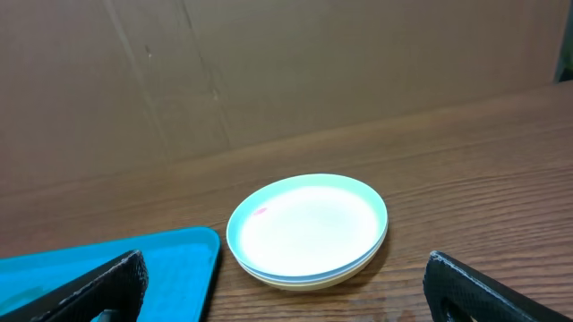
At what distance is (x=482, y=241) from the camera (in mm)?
290

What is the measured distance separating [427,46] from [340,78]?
0.549ft

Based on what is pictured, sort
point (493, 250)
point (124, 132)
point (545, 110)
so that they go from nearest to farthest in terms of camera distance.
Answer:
point (493, 250) < point (545, 110) < point (124, 132)

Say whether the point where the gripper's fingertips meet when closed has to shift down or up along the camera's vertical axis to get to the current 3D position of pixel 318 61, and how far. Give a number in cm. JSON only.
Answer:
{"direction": "up", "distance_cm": 22.2}

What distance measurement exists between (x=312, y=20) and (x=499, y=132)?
1.183 ft

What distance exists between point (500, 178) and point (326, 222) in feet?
0.746

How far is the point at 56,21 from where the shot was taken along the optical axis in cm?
52.2

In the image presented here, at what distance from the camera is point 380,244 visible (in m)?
0.289

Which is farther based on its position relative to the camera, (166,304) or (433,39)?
(433,39)

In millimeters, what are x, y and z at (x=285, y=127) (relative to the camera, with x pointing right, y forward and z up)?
(3, 615, 68)

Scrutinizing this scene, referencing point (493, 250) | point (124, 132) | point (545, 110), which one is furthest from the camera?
point (124, 132)

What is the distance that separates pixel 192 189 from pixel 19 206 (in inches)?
17.29

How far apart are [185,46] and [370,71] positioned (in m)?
0.352

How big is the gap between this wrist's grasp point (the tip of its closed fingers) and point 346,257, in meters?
0.228

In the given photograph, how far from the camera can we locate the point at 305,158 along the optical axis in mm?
530

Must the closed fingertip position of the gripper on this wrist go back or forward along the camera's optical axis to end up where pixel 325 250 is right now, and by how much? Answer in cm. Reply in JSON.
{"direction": "forward", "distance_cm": 22.3}

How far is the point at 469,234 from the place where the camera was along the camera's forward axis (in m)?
0.301

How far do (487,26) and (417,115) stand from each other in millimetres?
193

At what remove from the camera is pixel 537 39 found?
1.738 feet

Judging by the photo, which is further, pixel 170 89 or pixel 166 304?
pixel 170 89

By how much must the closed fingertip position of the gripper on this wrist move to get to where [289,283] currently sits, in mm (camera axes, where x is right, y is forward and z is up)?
(6, 176, -81)

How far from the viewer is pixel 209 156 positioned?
0.634 metres

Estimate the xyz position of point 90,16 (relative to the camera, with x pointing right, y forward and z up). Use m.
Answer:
(-0.347, 0.517, 0.258)

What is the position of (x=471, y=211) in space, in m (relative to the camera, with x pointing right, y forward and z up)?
(0.213, 0.327, -0.059)

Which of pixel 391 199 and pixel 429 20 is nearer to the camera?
pixel 391 199

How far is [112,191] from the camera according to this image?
59.2 centimetres

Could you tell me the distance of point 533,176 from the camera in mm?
353
